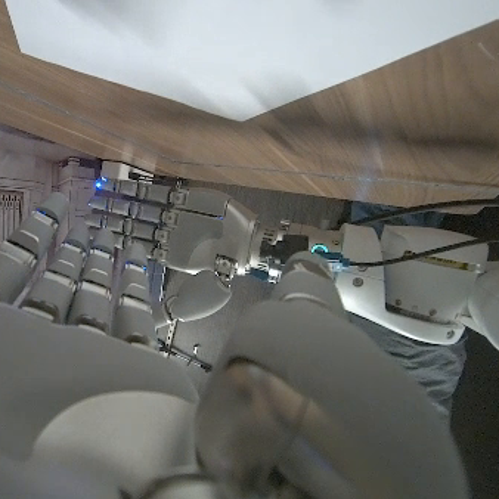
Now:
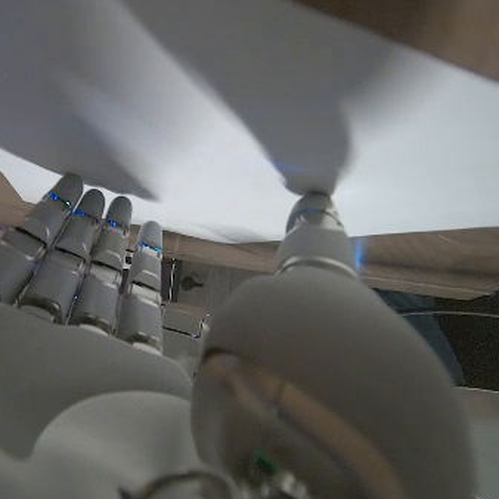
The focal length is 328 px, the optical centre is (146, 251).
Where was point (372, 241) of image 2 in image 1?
[400, 83]
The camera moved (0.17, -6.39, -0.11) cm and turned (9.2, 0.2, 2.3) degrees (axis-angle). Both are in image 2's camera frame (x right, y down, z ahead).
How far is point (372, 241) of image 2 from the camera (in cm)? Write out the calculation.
Same point in image 1: (400, 83)
Lens distortion: small, but non-square pixels can throw off triangulation
Depth by eye ≈ 21.3 cm
